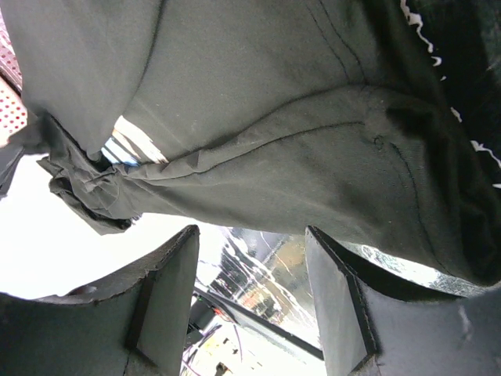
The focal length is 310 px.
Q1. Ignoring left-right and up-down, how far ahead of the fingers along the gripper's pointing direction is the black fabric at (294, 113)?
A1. 2.4 centimetres.

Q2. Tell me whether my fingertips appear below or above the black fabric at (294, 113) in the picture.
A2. Below.

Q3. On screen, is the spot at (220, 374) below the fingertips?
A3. Yes.

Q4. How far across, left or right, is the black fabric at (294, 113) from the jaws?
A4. 1.9 centimetres to the right.

